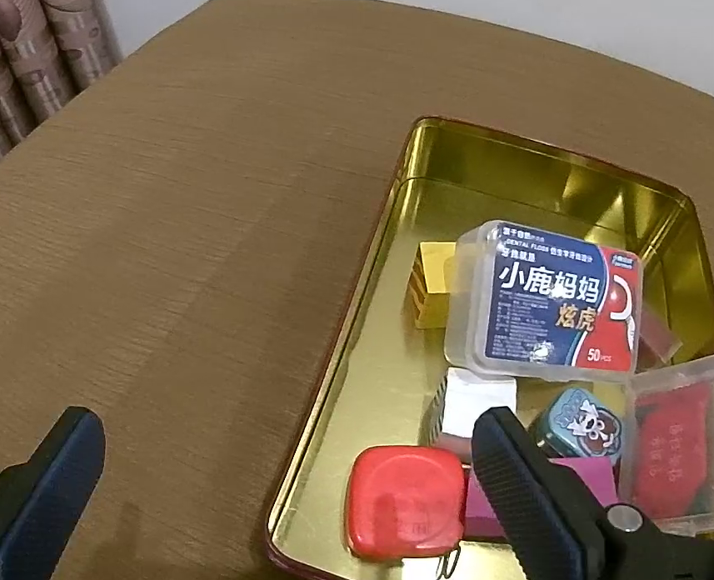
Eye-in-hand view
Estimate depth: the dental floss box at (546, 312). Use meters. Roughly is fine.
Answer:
~0.20 meters
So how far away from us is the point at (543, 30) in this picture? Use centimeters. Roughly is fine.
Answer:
~48 centimeters
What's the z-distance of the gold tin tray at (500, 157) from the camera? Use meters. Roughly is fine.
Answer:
~0.29 meters
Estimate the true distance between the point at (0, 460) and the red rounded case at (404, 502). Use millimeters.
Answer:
~192 millimeters
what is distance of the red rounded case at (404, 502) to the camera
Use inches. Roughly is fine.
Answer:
~7 inches
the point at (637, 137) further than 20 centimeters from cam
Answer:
yep
